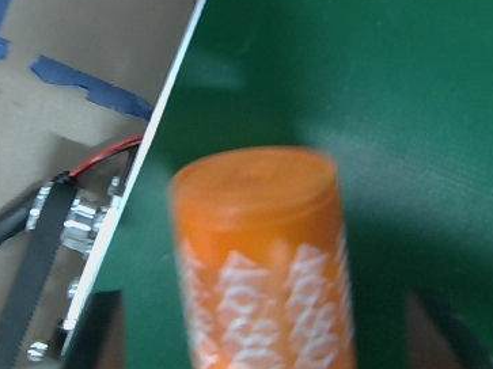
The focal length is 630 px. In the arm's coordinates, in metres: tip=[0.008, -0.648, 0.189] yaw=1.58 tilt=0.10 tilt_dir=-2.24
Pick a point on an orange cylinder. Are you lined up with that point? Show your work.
Orange cylinder: pixel (265, 280)
Spot straight below the gripper: (261, 315)
Gap right in the image ≈ 0.001 m
Gap up in the image ≈ 0.009 m
Image right, in the arm's axes = (cos(yaw), sin(yaw)) = (cos(1.58), sin(1.58)) = (-0.009, 1.000)
Image up, in the arm's axes = (-sin(yaw), cos(yaw)) = (-1.000, -0.009)
Move = gap right · image right + gap up · image up = 0.001 · (-0.009, 1.000) + 0.009 · (-1.000, -0.009) = (-0.009, 0.001) m
Goal = tip + move = (0.008, -0.648) + (-0.009, 0.001) = (-0.001, -0.647) m
Length of the move = √((-0.009)² + 0.001²) = 0.009 m
Lined up (within 0.02 m)? 0.009 < 0.02, so yes
